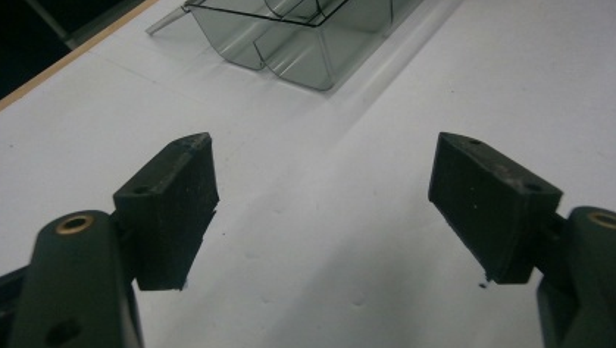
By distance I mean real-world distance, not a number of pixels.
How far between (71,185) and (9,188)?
0.198 feet

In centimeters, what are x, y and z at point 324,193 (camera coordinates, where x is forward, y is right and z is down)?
(14.9, 0.7, 0.9)

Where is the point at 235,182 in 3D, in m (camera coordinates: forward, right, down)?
(0.168, -0.038, 0.005)

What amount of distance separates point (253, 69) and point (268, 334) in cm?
17.5

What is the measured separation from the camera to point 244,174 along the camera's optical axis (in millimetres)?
170

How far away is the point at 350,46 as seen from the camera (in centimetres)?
17.8

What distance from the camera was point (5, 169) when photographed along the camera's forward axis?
0.242 metres

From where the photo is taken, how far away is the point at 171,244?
7.7 cm

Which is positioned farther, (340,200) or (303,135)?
(303,135)

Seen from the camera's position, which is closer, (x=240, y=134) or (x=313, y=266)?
(x=313, y=266)

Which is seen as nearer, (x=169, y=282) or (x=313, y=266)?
(x=169, y=282)

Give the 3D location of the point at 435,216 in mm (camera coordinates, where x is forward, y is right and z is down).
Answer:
(127, 51, 17)

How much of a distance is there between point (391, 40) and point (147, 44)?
9.36 inches

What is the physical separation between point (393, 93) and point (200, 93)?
0.136 m

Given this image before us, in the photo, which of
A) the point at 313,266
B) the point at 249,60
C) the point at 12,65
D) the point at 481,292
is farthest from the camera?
the point at 12,65

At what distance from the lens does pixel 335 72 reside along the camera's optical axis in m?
0.178

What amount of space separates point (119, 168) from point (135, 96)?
0.079 meters

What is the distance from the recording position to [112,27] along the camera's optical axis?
0.424m

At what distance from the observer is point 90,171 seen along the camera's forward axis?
8.32 inches

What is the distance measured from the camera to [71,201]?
197 millimetres

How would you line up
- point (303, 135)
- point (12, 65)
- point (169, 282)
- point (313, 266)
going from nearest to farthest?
point (169, 282)
point (313, 266)
point (303, 135)
point (12, 65)

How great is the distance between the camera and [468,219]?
89 mm

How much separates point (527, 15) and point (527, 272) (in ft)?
0.562
